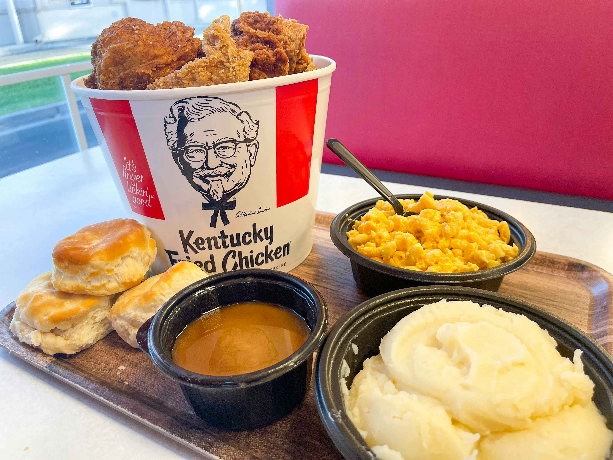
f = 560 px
object length the mac and cheese located at (433, 237) - 14.2 centimeters
physical length of the black plastic bowl located at (403, 277) - 15.5 centimeters
the kfc bucket located at (219, 166) span across - 17.6 centimeters
